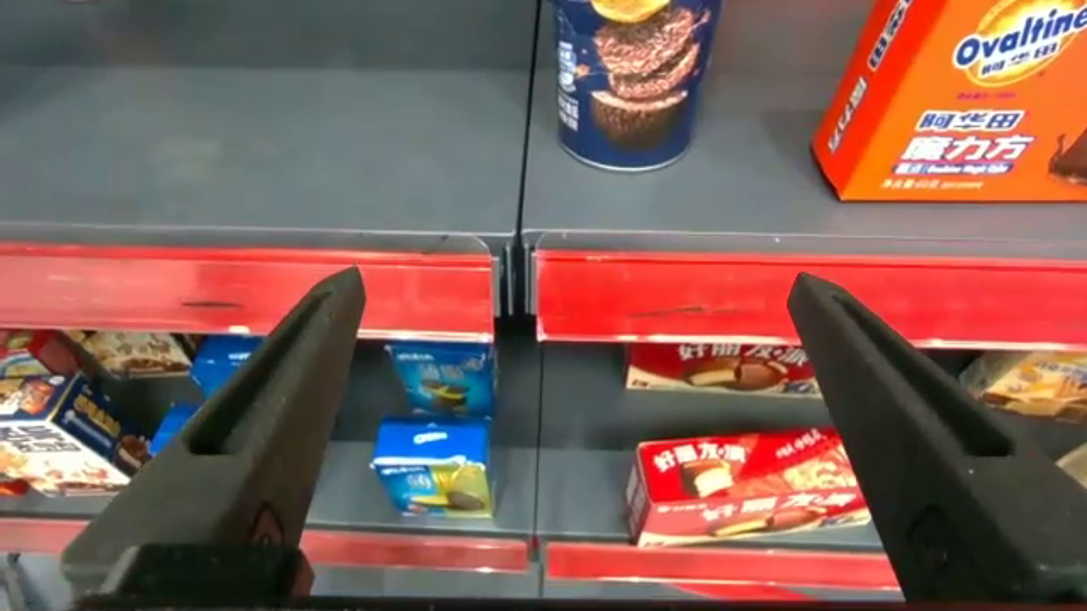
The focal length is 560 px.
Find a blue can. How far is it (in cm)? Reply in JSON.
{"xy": [637, 77], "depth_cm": 23.4}
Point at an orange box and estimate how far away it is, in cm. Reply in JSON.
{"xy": [951, 102], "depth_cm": 20.5}
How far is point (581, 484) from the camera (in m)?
0.560
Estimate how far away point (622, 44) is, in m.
0.225
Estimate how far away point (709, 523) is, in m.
0.499
